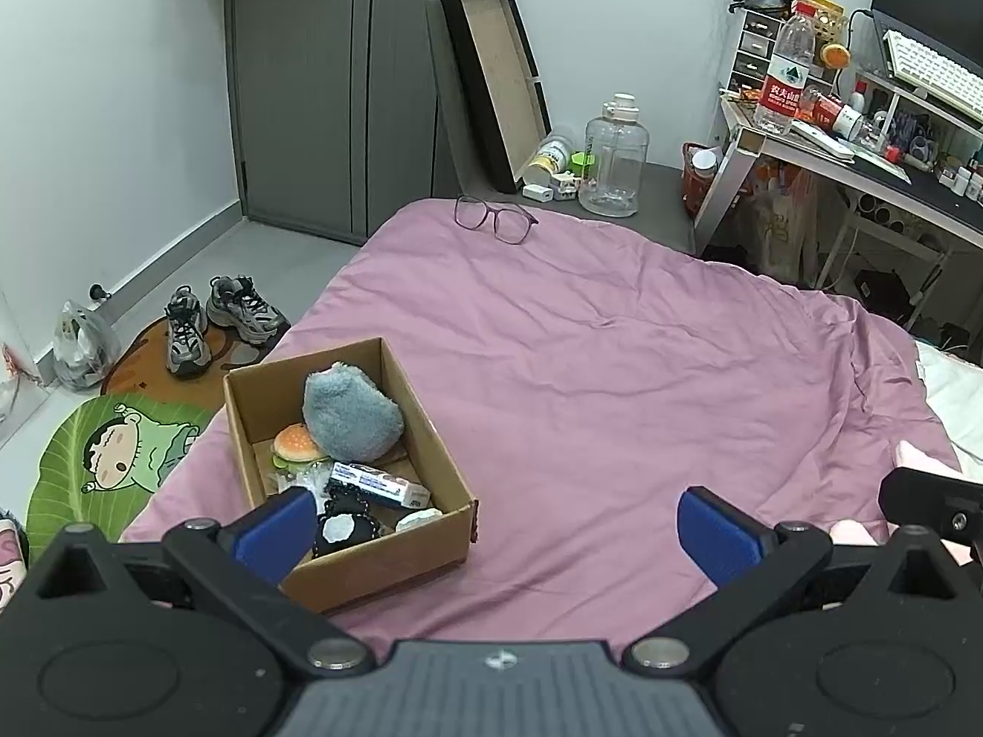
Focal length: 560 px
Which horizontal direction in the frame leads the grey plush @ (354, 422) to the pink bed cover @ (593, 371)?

right

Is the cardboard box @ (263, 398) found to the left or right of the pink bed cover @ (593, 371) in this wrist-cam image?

left

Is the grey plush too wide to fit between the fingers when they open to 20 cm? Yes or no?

no

